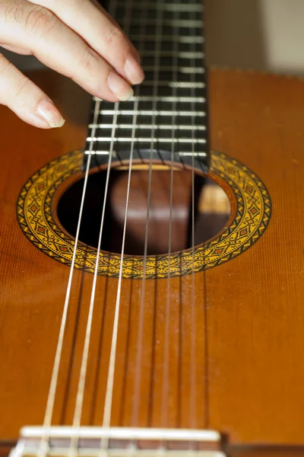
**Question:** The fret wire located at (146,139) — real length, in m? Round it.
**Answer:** 0.06 meters

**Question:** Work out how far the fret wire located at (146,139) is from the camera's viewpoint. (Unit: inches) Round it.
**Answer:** 17 inches

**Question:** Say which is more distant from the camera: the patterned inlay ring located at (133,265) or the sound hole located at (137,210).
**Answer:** the sound hole

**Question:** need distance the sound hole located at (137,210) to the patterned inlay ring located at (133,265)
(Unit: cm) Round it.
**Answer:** 8 centimeters

